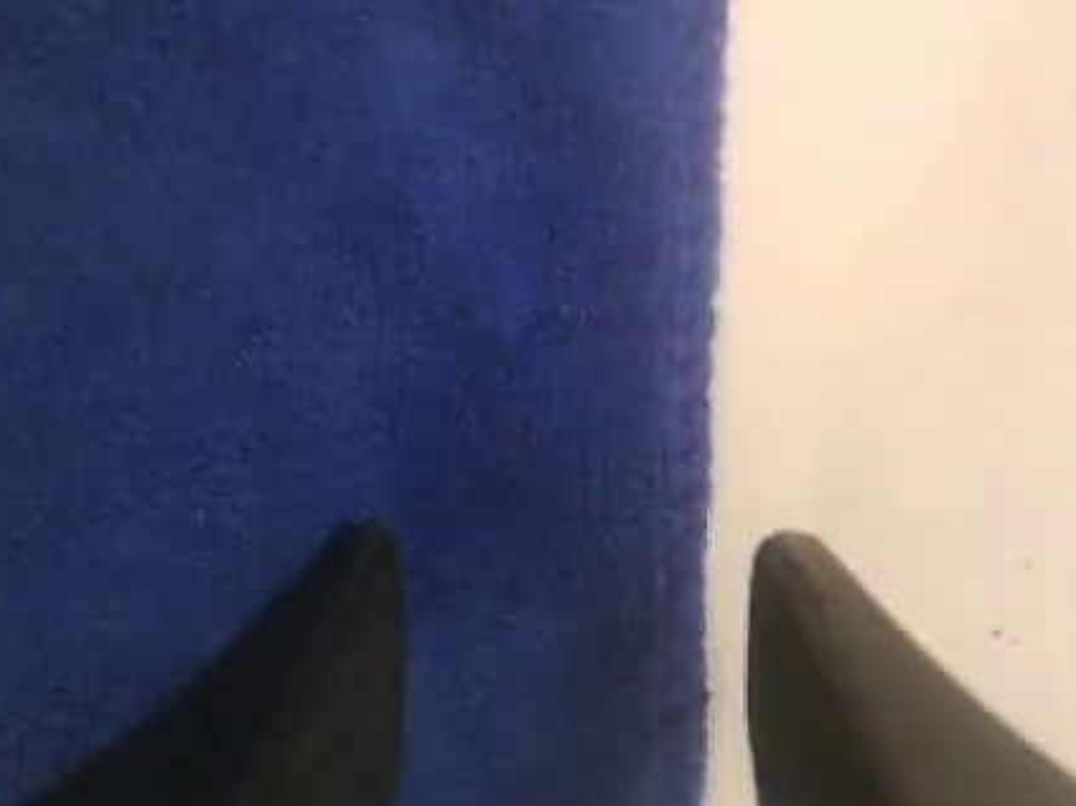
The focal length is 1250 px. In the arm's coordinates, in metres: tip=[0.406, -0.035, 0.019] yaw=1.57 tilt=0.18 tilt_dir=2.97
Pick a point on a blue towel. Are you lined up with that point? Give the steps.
Blue towel: pixel (240, 92)
Going straight down, the gripper lands at: (564, 583)
Error right in the picture ~ -0.032 m
Error up in the picture ~ 0.050 m
Picture right, in the arm's axes = (cos(yaw), sin(yaw)) = (cos(1.57), sin(1.57)) = (0.001, 1.000)
Picture up, in the arm's axes = (-sin(yaw), cos(yaw)) = (-1.000, 0.001)
Move = error right * picture right + error up * picture up = -0.032 * (0.001, 1.000) + 0.050 * (-1.000, 0.001) = (-0.050, -0.032) m
Goal = tip + move = (0.406, -0.035) + (-0.050, -0.032) = (0.356, -0.067) m
Distance to move = sqrt((-0.050)**2 + (-0.032)**2) = 0.059 m
Lined up (within 0.02 m)? 0.059 >= 0.02, so no
